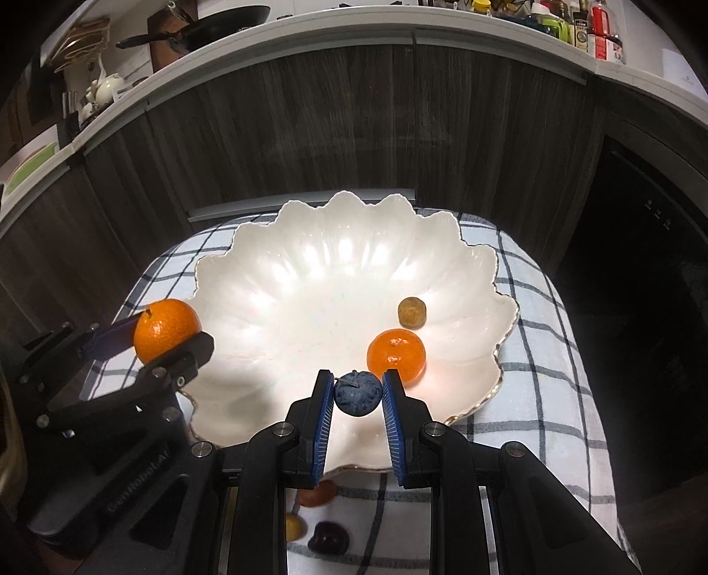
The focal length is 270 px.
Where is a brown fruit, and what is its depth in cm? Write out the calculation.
Pixel: (411, 310)
Endpoints: (398, 312), (426, 312)
Span in the image = 426 − 398 = 28 px
Physical span ≈ 2.5 cm
Distance = focal length × physical span ÷ span in the image = 270 × 2.5 ÷ 28 = 24.1 cm
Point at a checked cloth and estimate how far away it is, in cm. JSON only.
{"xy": [544, 408], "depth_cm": 17.6}
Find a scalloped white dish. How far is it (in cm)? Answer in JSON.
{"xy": [298, 298], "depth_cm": 28.5}
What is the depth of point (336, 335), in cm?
24.9
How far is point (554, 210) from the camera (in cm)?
49.9
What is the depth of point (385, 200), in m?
0.29
